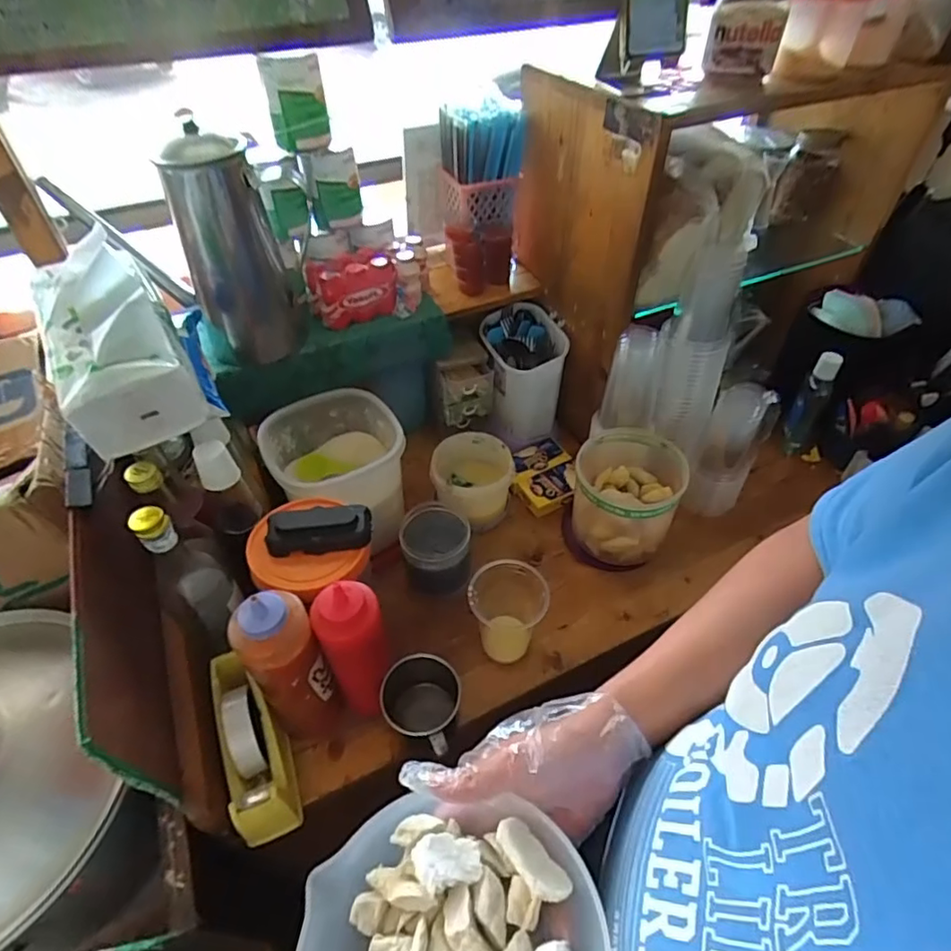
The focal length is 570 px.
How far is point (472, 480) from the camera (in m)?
0.79
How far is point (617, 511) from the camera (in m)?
0.72
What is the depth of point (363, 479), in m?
0.69
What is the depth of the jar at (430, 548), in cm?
75.0
